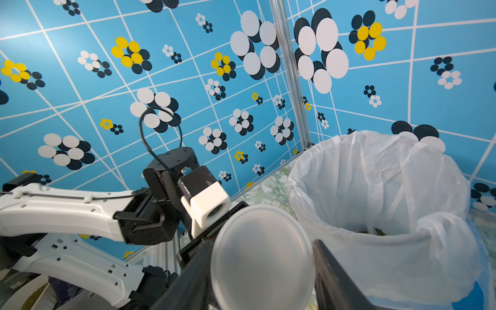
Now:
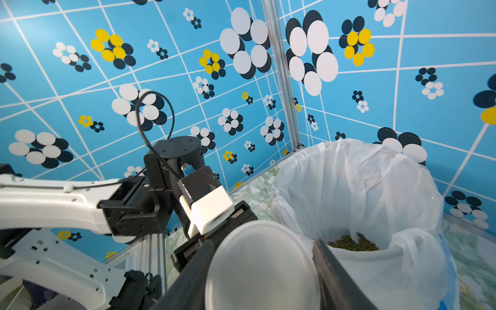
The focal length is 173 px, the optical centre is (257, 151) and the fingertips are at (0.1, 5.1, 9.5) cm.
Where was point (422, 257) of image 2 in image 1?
[451, 240]
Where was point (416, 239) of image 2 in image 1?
[443, 222]
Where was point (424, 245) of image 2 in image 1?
[453, 227]
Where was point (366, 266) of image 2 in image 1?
[392, 250]
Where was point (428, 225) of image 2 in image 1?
[455, 209]
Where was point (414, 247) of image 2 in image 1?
[442, 230]
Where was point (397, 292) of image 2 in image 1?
[426, 277]
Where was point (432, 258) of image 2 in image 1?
[463, 241]
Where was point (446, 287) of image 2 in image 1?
[480, 269]
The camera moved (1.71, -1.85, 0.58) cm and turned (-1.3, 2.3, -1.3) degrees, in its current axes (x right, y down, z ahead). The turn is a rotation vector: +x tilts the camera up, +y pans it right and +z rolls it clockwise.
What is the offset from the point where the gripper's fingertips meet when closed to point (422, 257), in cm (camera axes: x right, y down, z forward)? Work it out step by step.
In image 1: (451, 240)
Lens distortion: small, but non-square pixels can throw off triangulation
Depth by eye ≈ 18.3 cm
Right of the camera ≈ 17.4 cm
Down from the camera ≈ 10.5 cm
Offset = (right, down, depth) − fingertips = (17.4, 10.5, 18.3) − (0.1, 5.1, 9.5) = (17.3, 5.4, 8.8) cm
Between the fingers? no
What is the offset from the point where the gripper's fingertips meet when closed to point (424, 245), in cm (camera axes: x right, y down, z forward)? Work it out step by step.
In image 1: (453, 227)
Lens distortion: small, but non-square pixels can throw off triangulation
Depth by eye ≈ 18.7 cm
Right of the camera ≈ 18.1 cm
Down from the camera ≈ 9.5 cm
Offset = (right, down, depth) − fingertips = (18.1, 9.5, 18.7) − (0.1, 5.1, 9.5) = (18.0, 4.4, 9.2) cm
Between the fingers? no
